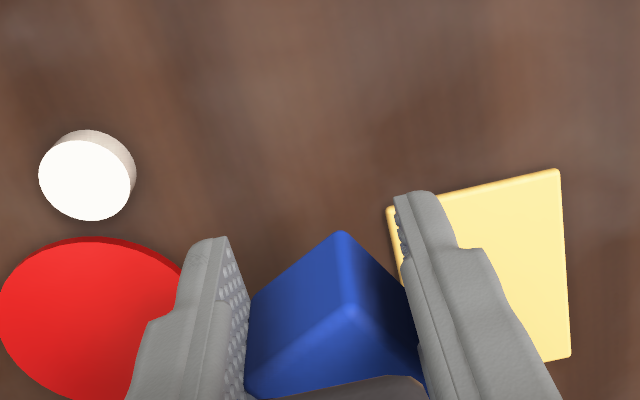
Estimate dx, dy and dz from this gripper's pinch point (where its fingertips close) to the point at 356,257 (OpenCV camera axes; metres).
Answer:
(0.008, -0.002, -0.014)

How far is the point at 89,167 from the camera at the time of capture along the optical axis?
19.1 cm

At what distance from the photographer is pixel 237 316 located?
14.2 centimetres

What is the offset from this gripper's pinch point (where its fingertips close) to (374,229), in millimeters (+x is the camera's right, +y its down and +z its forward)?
(19, -5, 59)

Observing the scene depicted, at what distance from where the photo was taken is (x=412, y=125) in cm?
19.9

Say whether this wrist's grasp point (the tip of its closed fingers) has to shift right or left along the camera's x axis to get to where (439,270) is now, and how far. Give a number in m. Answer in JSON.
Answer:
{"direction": "right", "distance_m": 0.022}

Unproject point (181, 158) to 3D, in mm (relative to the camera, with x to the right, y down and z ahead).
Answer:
(-45, -14, 201)

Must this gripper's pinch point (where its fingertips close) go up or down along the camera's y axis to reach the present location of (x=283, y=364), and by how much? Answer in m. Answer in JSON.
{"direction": "down", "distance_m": 0.019}

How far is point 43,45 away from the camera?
18.2cm

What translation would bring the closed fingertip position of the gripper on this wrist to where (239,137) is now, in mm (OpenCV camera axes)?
(-26, -36, 41)

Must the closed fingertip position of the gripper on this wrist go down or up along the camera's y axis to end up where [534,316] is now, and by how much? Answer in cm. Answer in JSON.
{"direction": "down", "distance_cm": 2.8}

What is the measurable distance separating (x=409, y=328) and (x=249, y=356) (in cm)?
3.7

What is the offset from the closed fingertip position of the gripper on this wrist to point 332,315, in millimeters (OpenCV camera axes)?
(2, 8, -32)

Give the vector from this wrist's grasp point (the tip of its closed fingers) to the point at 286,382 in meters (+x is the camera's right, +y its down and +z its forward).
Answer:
(-0.008, 0.023, -0.027)

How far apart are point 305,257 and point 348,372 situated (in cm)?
3.3

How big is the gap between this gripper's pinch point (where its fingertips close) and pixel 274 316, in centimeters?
2.2

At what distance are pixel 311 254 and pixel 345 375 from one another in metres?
0.032

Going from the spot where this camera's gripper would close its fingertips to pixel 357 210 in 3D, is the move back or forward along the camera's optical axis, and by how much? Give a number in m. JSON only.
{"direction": "forward", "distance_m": 0.055}

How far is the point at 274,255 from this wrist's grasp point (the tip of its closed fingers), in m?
0.064

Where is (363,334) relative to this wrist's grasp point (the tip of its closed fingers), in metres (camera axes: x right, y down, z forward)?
(0.009, 0.012, -0.032)
